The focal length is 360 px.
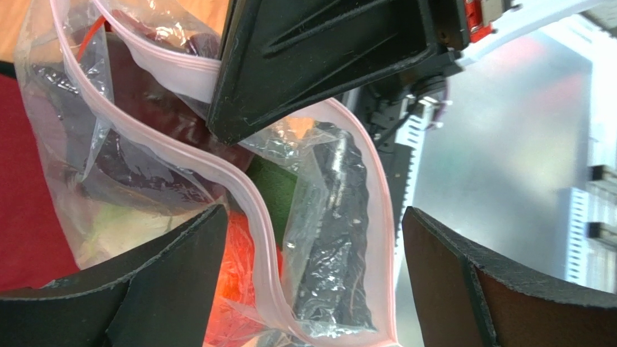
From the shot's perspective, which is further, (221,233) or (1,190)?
(1,190)

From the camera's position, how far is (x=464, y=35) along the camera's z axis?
0.106 m

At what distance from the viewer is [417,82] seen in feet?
1.390

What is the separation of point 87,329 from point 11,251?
339 mm

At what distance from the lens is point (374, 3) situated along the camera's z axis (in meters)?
0.108

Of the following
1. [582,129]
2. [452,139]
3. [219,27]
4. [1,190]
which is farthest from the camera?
[582,129]

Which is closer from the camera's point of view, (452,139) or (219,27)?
(219,27)

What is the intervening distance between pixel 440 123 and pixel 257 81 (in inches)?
18.97

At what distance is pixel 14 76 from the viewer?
1.127 feet

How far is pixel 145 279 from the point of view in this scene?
8.0 centimetres

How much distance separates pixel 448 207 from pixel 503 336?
1.631ft

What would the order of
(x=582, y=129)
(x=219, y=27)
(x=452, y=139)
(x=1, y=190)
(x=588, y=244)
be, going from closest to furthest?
(x=1, y=190), (x=219, y=27), (x=452, y=139), (x=588, y=244), (x=582, y=129)

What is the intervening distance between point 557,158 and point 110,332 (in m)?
0.751

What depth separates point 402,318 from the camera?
485 mm

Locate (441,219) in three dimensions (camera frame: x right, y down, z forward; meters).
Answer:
(0.195, 0.068, 0.528)

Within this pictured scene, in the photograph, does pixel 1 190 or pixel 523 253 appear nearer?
pixel 1 190

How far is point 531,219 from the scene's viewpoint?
59.3cm

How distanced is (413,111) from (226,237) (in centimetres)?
43.4

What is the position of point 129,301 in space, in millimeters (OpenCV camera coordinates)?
(-36, 26, 73)

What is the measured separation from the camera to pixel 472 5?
102 mm

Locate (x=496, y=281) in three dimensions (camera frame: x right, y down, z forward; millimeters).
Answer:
(41, 24, 79)

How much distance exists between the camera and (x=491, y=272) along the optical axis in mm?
86

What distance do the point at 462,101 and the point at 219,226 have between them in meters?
0.537
